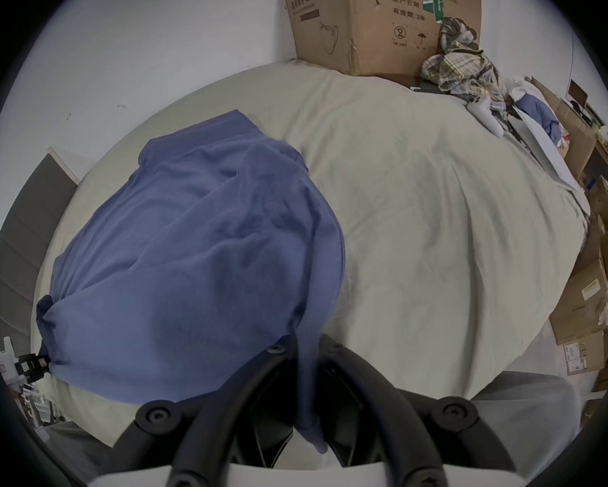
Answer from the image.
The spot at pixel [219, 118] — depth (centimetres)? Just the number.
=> 25.5
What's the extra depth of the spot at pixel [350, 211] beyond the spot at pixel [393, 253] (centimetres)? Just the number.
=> 2.2
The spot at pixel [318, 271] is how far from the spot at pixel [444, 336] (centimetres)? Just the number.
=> 10.0
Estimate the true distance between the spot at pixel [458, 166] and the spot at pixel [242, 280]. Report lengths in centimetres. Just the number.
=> 25.5
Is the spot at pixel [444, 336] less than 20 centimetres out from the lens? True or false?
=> true
